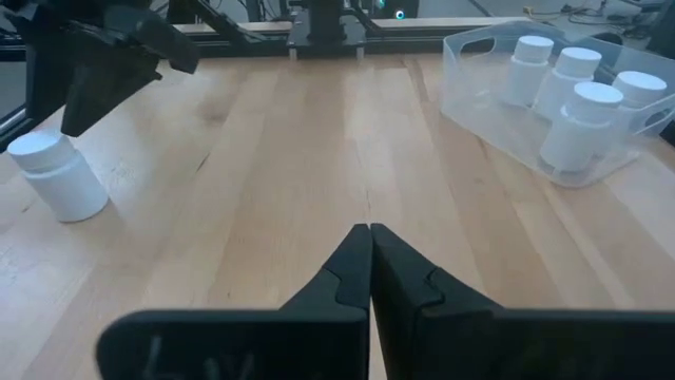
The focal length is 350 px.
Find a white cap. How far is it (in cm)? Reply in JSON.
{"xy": [535, 46], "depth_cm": 36.8}
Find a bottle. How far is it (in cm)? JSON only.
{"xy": [59, 175], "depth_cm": 26.4}
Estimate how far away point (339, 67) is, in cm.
52.9
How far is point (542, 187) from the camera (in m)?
0.310
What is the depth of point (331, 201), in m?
0.304
